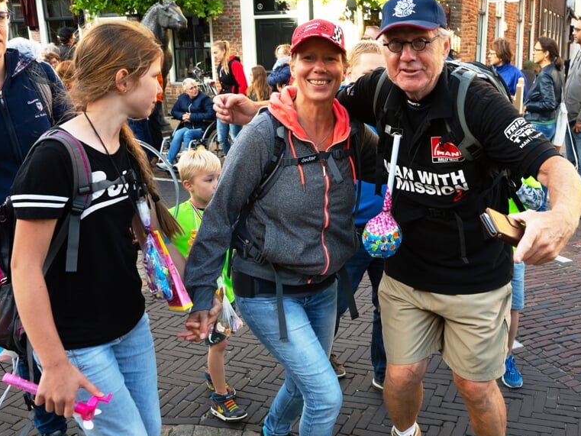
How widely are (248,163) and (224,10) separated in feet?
49.1

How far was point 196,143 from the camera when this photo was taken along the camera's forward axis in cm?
1025

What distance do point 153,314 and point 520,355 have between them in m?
2.93

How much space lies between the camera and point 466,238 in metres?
2.50

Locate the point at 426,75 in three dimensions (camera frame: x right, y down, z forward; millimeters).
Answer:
(535, -562, 2434)

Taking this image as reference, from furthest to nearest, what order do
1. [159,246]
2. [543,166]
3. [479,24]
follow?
1. [479,24]
2. [159,246]
3. [543,166]

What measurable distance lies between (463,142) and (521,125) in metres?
0.23

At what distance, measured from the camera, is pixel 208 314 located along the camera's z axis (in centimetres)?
257

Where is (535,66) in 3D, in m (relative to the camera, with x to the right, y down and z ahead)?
(4.13, -2.56, 10.22)

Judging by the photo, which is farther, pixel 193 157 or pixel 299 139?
pixel 193 157

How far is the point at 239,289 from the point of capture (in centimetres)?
261

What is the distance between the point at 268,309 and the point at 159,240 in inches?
19.8

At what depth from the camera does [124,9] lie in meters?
15.5

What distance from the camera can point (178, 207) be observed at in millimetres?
3617

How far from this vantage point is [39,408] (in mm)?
3230

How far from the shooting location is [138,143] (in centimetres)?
260

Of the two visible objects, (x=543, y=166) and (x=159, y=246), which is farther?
(x=159, y=246)

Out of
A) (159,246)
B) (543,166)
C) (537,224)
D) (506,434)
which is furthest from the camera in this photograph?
(506,434)

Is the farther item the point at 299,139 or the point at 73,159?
the point at 299,139

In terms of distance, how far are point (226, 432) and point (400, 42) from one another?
2313 mm

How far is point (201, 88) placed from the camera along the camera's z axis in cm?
1097

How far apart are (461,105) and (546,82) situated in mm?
5711

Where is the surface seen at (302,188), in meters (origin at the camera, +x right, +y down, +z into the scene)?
(0.05, -0.11, 2.51)
